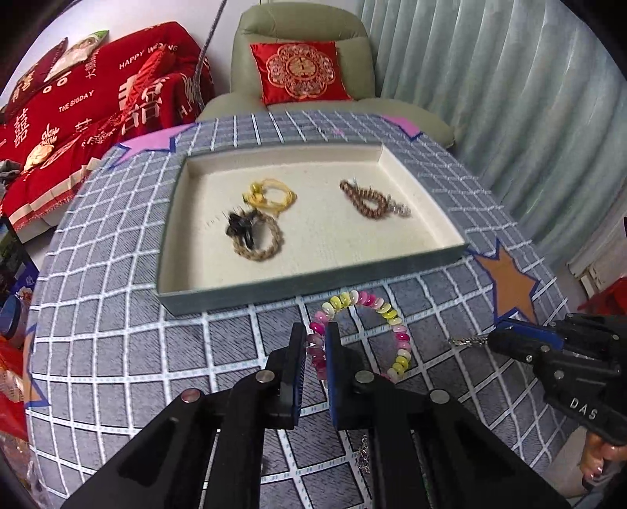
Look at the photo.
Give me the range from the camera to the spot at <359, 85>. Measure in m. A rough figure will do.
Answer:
1.00
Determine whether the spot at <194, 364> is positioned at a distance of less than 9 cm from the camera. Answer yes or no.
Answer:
no
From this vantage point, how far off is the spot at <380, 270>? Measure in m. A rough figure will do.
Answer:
0.20
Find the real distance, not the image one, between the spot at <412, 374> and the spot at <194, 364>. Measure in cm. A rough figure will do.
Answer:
17
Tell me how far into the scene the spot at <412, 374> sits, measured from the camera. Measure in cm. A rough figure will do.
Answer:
17
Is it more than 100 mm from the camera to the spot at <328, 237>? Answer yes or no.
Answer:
yes
